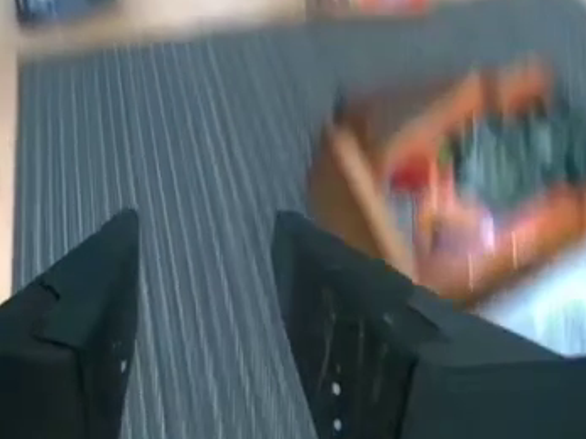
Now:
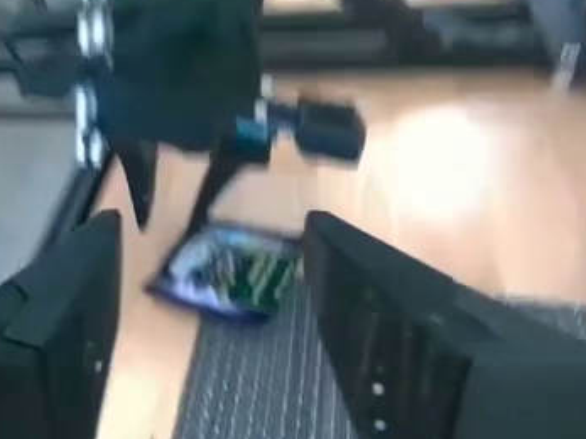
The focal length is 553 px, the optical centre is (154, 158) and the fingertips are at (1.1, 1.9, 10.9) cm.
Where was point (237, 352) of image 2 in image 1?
[78, 77]
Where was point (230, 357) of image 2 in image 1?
[72, 83]
